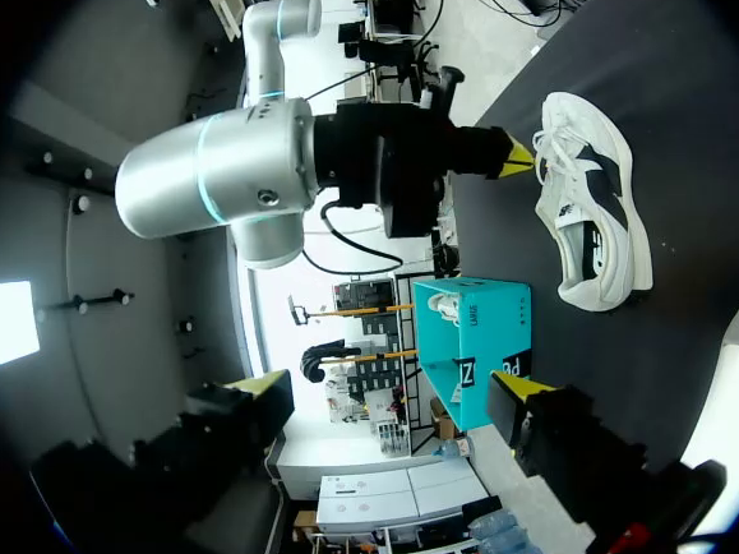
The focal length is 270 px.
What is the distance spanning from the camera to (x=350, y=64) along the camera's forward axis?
3.075 m

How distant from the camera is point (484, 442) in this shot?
223.6 cm

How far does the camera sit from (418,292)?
2.721ft

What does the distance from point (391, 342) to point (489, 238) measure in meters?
2.553

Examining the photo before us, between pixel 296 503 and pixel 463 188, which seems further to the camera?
pixel 296 503

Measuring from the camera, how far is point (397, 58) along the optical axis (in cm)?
214.2

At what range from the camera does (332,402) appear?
11.313 ft

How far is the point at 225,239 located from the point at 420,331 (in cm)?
293.4

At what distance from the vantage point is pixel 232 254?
2969 millimetres

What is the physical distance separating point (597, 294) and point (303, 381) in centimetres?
370.0

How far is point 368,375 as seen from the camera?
2912 mm

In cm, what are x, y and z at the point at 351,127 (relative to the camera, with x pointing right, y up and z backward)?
(-1.4, 10.4, -16.6)

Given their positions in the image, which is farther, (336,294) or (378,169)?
(336,294)

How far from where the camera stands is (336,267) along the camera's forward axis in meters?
3.271

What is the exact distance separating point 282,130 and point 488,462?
307.9 centimetres

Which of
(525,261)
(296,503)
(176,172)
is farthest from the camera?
(296,503)

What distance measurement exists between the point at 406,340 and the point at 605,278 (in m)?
3.155

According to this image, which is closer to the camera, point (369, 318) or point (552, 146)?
point (552, 146)

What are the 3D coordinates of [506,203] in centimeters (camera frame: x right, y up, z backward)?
(28.9, 15.9, -50.7)

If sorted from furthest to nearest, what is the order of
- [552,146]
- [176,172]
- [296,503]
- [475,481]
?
[296,503]
[475,481]
[552,146]
[176,172]

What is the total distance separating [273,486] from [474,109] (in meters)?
4.902

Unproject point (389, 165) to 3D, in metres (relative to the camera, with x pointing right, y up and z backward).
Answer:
(0.012, 0.069, -0.156)

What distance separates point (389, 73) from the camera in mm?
2733
